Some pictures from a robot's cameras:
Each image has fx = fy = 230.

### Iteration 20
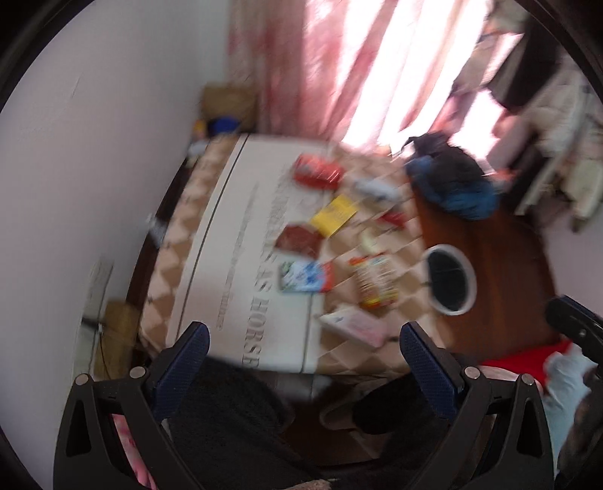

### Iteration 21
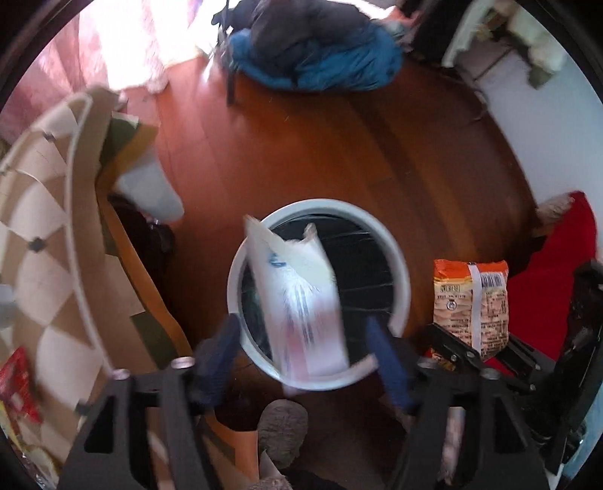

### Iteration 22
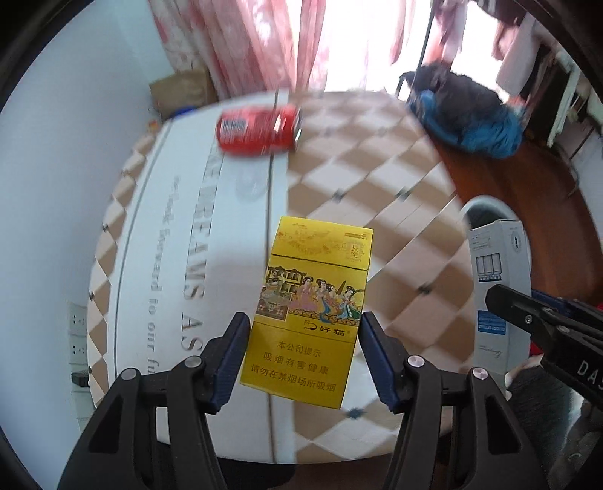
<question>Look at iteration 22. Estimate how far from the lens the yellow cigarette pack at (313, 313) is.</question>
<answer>Roughly 11 cm</answer>
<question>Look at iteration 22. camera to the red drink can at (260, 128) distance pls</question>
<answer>Roughly 28 cm</answer>
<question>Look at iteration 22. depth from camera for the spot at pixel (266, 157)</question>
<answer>Roughly 30 cm</answer>
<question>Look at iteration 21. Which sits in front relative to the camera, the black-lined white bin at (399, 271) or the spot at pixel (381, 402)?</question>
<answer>The black-lined white bin at (399, 271)</answer>
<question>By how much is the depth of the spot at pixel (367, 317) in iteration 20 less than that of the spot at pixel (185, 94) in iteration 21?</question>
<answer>20 cm</answer>
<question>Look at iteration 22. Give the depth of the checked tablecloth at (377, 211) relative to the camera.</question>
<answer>Roughly 26 cm</answer>
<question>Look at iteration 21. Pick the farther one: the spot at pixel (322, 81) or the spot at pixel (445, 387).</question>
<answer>The spot at pixel (322, 81)</answer>
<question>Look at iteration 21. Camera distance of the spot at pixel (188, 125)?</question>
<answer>Roughly 55 cm</answer>
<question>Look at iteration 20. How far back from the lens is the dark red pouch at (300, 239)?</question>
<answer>Roughly 42 cm</answer>
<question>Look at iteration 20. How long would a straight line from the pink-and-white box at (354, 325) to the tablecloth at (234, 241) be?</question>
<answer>Roughly 26 cm</answer>
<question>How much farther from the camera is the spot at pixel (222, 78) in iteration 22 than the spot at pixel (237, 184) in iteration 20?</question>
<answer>26 cm</answer>
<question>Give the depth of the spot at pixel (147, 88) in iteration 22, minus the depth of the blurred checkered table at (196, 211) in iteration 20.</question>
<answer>21 cm</answer>
